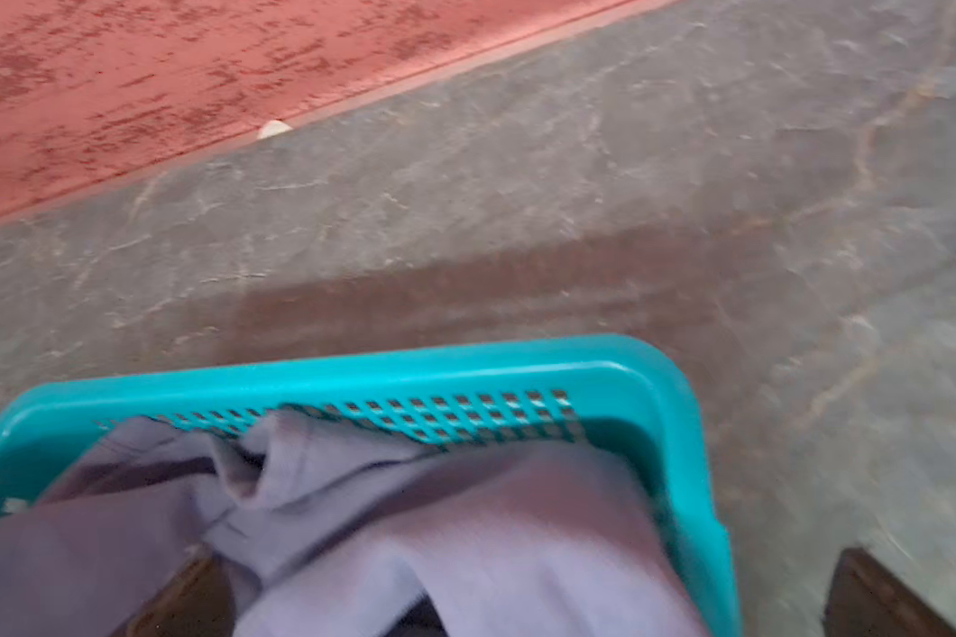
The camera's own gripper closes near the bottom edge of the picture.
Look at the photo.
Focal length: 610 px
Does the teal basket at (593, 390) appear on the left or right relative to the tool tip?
Right, judging by the image.
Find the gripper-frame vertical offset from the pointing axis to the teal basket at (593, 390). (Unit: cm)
Go 7.0 cm down.
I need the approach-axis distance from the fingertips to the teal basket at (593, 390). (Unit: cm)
About 13.5 cm.
